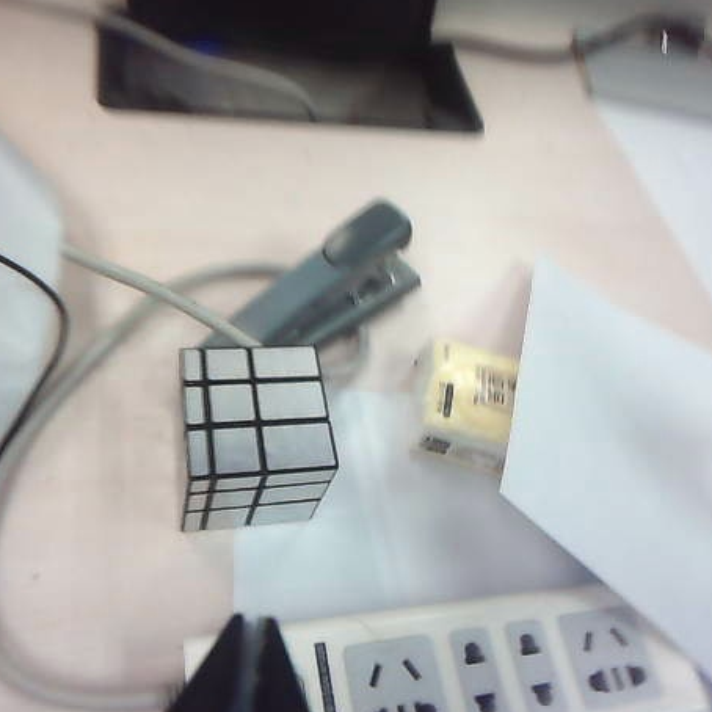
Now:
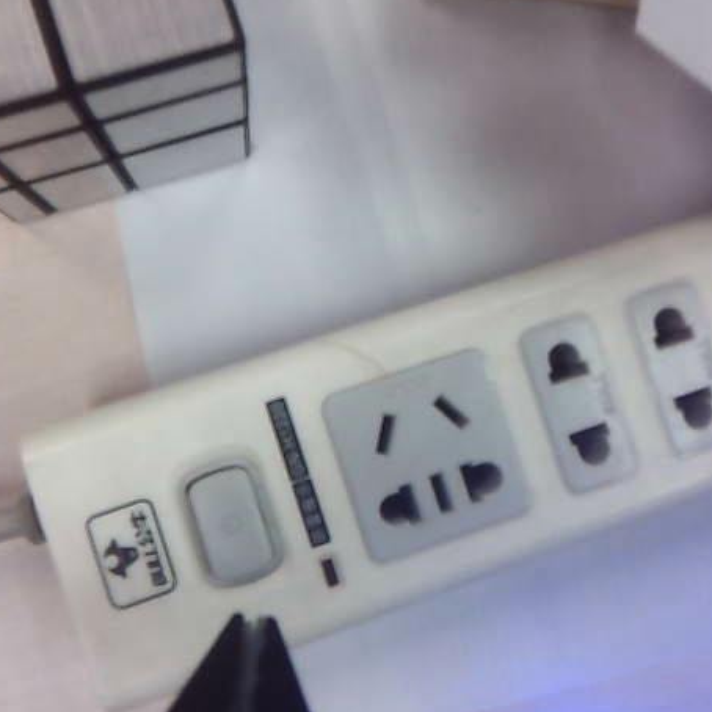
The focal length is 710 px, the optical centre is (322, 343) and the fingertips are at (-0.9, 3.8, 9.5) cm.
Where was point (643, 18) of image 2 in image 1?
[502, 485]
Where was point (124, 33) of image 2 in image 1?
[290, 453]
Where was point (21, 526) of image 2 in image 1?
[157, 701]
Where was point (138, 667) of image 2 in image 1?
out of view
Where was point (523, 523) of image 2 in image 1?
out of view
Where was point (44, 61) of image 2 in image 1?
[257, 459]
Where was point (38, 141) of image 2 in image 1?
[236, 490]
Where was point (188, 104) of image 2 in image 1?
[303, 486]
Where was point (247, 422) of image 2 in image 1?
[303, 653]
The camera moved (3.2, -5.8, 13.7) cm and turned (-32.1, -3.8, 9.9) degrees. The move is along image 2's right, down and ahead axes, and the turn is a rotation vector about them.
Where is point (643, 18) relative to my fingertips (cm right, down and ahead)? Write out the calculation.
Match in image 1: (502, 485)
Lens distortion: small
With the camera's turn undone = (502, 485) rotated by (32.1, 3.8, -9.9) degrees = (554, 32)
Shift in x = 554 - 643 = -89 px
Pixels from centre = 554 - 322 = 232 px
Depth = (focal length · move right - pixels from centre · move ahead) / shift = (710 · 3.2 - 232 · 13.7) / (-89) = (2272 - 3178.4) / (-89) = -906.4 / (-89) = 10.2 cm
Right of the camera = (x - centre x) · depth / focal length = (643 - 322) · 10.2 / 710 = 4.6 cm
Down from the camera = (y - centre y) · depth / focal length = (18 - 343) · 10.2 / 710 = -4.7 cm
Offset = (right, down, depth) - fingertips = (4.6, -4.7, 10.2) - (-0.9, 3.8, 9.5) = (5.5, -8.5, 0.7) cm
Between the fingers? no
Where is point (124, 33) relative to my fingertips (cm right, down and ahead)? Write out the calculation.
Match in image 1: (290, 453)
Lens distortion: small
With the camera's turn undone = (290, 453) rotated by (32.1, 3.8, -9.9) degrees = (321, 39)
Shift in x = 321 - 124 = 197 px
Pixels from centre = 321 - 322 = -1 px
Depth = (focal length · move right - pixels from centre · move ahead) / shift = (710 · 3.2 - (-1) · 13.7) / 197 = (2272 - (-13.7)) / 197 = 2285.7 / 197 = 11.6 cm
Right of the camera = (x - centre x) · depth / focal length = (124 - 322) · 11.6 / 710 = -3.2 cm
Down from the camera = (y - centre y) · depth / focal length = (33 - 343) · 11.6 / 710 = -5.1 cm
Offset = (right, down, depth) - fingertips = (-3.2, -5.1, 11.6) - (-0.9, 3.8, 9.5) = (-2.3, -8.9, 2.1) cm
Between the fingers? no
